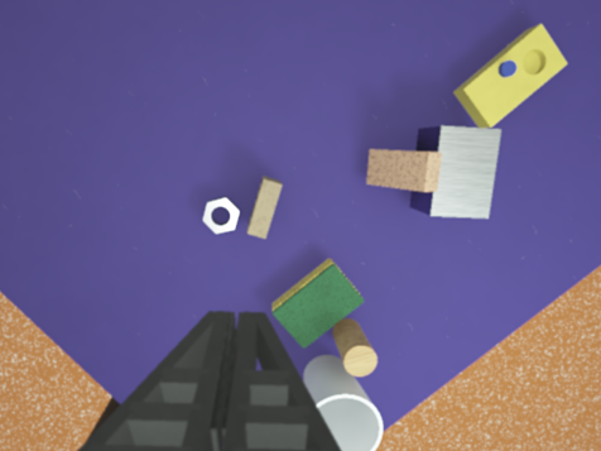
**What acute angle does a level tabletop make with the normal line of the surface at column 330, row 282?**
approx. 90°

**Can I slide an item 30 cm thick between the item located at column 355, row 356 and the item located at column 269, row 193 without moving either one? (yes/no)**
no

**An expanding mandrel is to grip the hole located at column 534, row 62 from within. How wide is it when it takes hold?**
approx. 3 cm

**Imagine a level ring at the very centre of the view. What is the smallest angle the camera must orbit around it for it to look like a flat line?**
approx. 77°

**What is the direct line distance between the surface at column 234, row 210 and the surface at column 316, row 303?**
approx. 15 cm

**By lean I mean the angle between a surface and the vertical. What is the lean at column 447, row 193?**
approx. 90°

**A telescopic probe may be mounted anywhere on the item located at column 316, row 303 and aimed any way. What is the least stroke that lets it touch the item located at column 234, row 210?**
approx. 11 cm

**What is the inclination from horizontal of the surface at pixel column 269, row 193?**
approx. 0°

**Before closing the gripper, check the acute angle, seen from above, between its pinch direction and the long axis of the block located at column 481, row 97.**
approx. 42°

